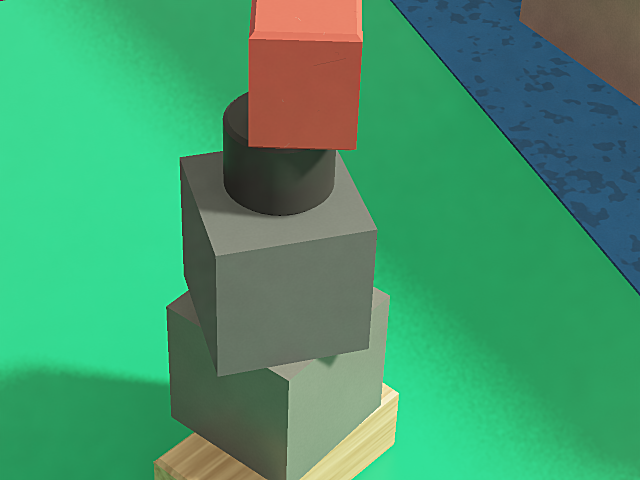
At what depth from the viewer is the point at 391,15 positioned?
691 mm

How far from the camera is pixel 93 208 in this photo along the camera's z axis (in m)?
0.574

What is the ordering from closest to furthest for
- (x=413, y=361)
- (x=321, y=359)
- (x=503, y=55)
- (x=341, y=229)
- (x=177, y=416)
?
1. (x=341, y=229)
2. (x=321, y=359)
3. (x=177, y=416)
4. (x=413, y=361)
5. (x=503, y=55)

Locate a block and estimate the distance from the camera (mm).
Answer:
(304, 73), 358 mm

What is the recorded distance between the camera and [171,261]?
551 millimetres

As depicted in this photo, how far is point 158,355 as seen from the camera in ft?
1.681

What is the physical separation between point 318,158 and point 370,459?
0.433 feet

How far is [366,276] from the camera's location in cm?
39.6

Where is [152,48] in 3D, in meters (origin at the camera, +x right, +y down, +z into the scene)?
(-0.075, -0.086, 0.663)

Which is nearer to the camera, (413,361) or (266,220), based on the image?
(266,220)

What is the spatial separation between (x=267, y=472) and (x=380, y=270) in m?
0.135

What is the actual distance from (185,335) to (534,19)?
1.035ft

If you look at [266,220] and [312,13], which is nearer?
[312,13]

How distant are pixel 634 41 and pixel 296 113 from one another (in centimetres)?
30.0

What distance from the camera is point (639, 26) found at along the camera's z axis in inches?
24.44

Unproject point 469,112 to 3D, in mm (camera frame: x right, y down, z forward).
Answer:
(64, -55, 632)

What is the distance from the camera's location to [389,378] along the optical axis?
507 millimetres

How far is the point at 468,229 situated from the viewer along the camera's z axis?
571 mm
